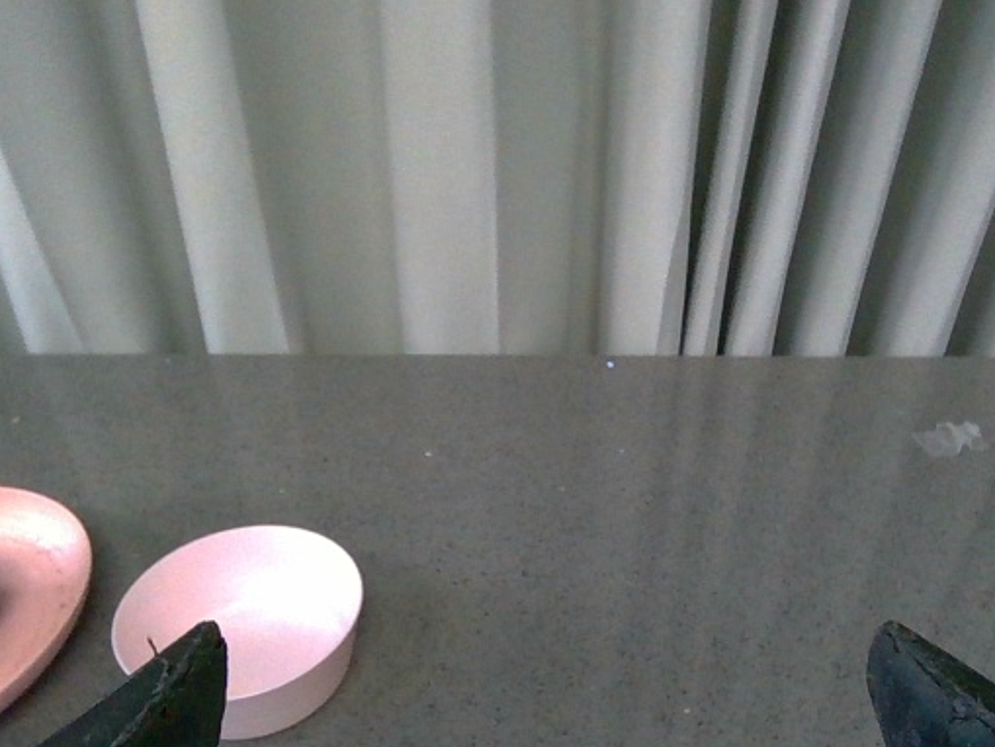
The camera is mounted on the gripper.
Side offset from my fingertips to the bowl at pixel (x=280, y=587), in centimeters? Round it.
left 12 cm
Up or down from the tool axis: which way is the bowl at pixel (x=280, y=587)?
down
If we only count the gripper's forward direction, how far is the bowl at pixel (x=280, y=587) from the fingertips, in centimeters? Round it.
27 cm
